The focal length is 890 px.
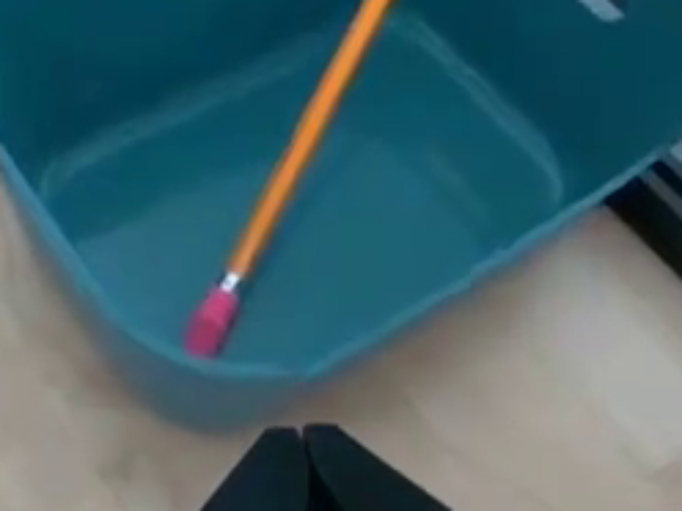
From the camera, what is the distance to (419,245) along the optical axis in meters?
0.31

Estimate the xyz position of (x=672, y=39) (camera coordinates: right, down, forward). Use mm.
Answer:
(99, -65, 293)

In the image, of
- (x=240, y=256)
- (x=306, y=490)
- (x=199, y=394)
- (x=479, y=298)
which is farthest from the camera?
(x=479, y=298)

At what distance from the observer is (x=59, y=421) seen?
259 mm

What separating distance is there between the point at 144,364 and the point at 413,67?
0.19 meters

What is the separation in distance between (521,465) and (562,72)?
13.7 cm

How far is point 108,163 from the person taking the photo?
30.7 cm

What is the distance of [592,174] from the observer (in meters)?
0.32

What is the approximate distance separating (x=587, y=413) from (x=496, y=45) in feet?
0.45

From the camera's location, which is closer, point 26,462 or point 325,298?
point 26,462

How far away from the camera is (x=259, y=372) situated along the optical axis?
19.6 centimetres

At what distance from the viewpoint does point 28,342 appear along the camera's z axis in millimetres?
270

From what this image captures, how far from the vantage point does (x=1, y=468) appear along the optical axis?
248mm

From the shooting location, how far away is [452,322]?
30.2cm

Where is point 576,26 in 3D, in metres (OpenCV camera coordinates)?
(0.076, -0.076, 0.316)

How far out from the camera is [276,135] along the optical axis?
326 millimetres

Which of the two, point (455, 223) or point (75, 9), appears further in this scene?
point (455, 223)

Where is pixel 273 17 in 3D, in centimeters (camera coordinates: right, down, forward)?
(-2.6, -8.6, 32.9)

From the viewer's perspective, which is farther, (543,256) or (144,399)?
(543,256)

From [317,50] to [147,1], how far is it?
83 mm

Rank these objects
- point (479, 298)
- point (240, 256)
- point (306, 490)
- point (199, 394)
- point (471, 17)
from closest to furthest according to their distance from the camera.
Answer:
point (306, 490), point (199, 394), point (240, 256), point (479, 298), point (471, 17)

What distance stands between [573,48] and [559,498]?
0.15m

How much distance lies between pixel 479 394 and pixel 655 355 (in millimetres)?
64
